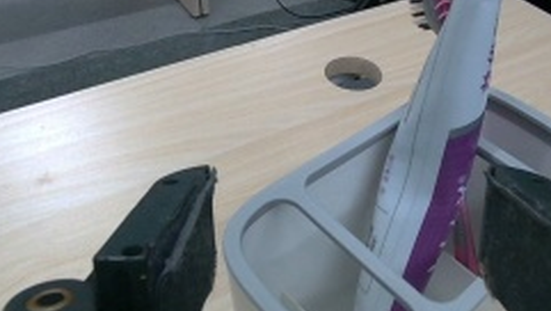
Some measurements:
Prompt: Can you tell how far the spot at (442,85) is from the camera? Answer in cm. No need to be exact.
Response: 18

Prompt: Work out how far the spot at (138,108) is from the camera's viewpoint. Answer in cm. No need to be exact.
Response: 39

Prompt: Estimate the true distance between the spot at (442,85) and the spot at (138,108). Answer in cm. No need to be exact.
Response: 27

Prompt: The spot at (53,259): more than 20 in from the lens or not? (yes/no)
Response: No

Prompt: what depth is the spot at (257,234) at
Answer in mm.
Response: 178

